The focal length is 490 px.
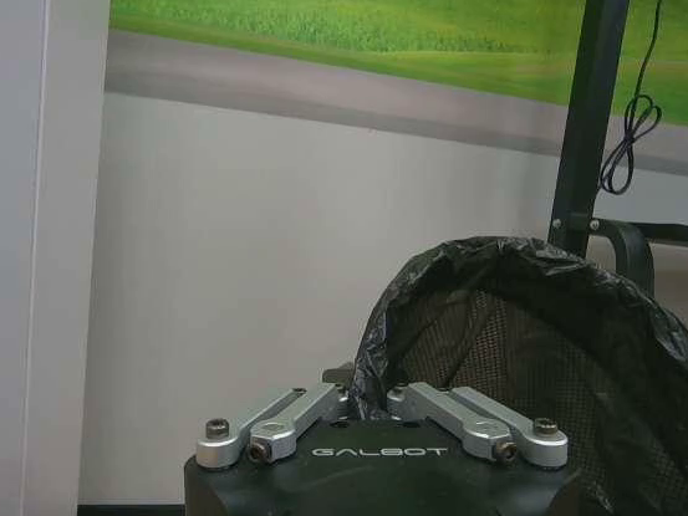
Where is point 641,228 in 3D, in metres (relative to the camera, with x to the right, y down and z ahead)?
(0.374, -0.037, 0.615)

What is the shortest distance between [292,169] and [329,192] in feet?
0.214

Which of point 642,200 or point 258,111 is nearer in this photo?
point 258,111

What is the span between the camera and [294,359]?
2.577 feet

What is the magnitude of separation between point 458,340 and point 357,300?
0.516 metres

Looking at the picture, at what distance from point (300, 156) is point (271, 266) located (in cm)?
17.6

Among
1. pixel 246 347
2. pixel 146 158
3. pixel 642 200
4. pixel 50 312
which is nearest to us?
pixel 50 312

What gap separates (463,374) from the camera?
282 millimetres

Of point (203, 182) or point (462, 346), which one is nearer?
point (462, 346)

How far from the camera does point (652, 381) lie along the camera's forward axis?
0.271 m

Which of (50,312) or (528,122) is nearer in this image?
(50,312)

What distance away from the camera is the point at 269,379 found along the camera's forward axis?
780 millimetres

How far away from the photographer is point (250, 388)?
777mm

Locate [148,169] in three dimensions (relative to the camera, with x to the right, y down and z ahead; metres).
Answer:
(-0.284, -0.128, 0.710)

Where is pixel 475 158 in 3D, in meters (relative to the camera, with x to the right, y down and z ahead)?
(0.216, -0.163, 0.807)

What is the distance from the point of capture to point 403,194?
0.789 m

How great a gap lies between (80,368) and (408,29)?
652mm

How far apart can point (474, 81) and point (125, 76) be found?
1.740 feet

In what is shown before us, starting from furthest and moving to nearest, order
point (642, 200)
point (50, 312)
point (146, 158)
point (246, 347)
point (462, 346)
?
point (642, 200), point (246, 347), point (146, 158), point (50, 312), point (462, 346)

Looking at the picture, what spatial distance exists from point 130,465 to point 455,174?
696 mm

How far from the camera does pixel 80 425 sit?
0.482 m

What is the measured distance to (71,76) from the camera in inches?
16.28

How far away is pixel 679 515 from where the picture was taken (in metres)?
0.258
